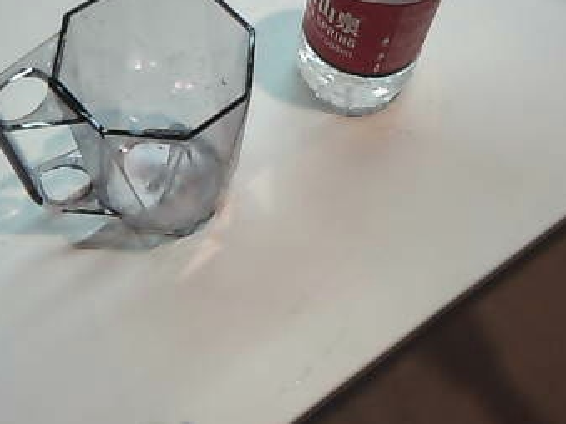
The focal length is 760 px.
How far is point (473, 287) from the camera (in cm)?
36.8
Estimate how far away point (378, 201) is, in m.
0.387
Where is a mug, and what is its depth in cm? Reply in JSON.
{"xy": [146, 74], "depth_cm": 35.1}
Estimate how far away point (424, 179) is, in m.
0.395
